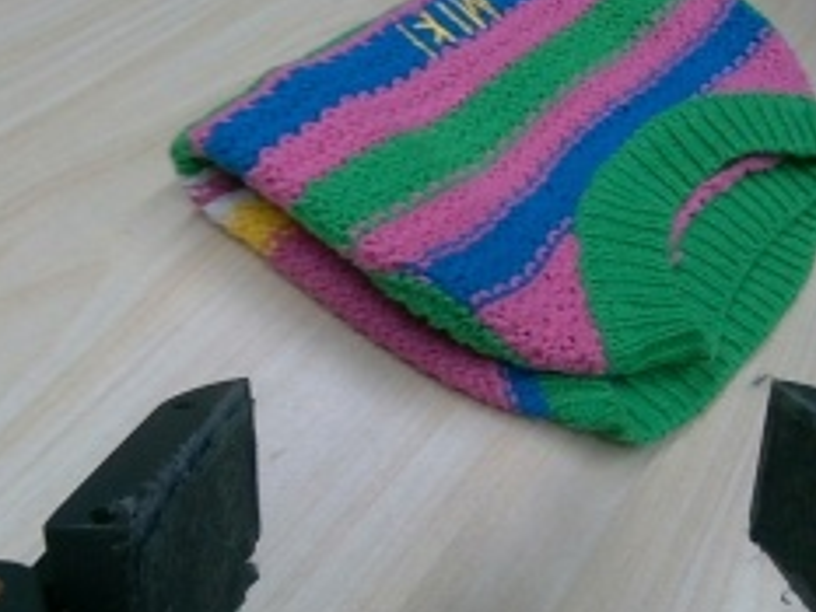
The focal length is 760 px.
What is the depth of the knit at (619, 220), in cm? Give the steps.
Physical size ≈ 12.9 cm
Edge pixels: (370, 24), (766, 336)
Apparent size = √((766 - 370)² + (336 - 24)²) = 504 px
Distance = focal length · physical size / apparent size = 760 · 12.9 / 504 = 19.5 cm
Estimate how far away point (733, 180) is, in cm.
20.4
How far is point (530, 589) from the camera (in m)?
0.15
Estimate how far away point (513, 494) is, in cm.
16.1
